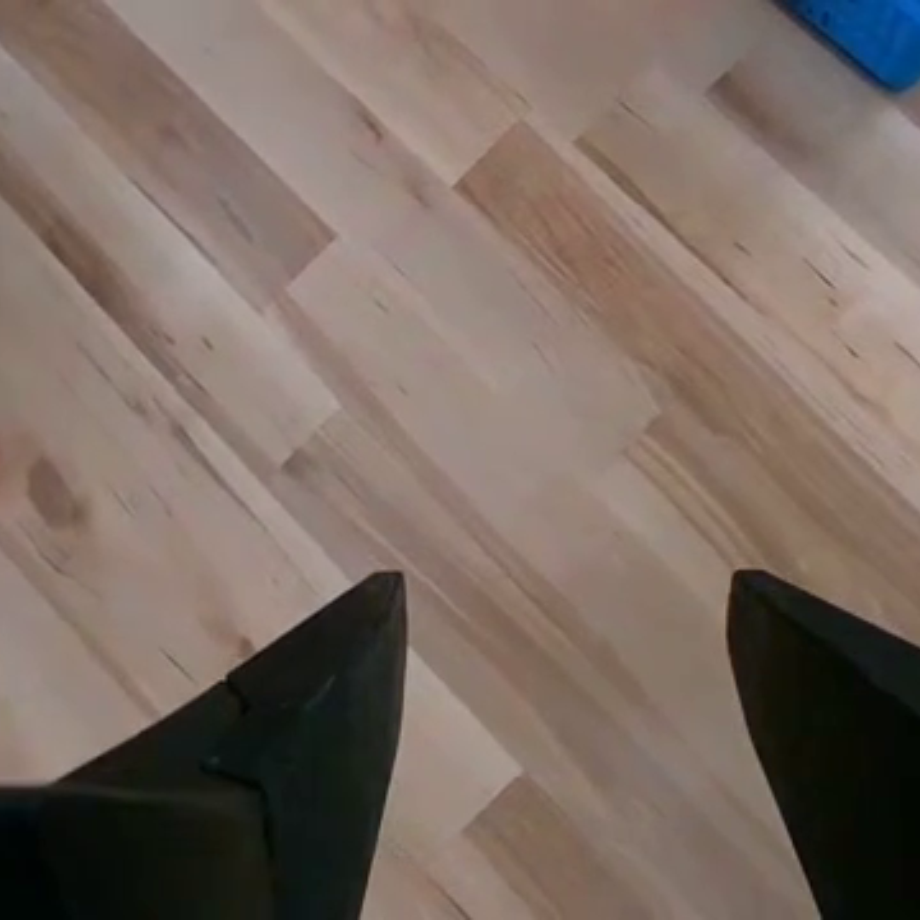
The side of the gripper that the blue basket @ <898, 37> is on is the right.
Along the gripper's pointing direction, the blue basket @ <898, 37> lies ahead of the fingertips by 0.202 metres.
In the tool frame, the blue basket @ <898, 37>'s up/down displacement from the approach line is 0.091 metres up.
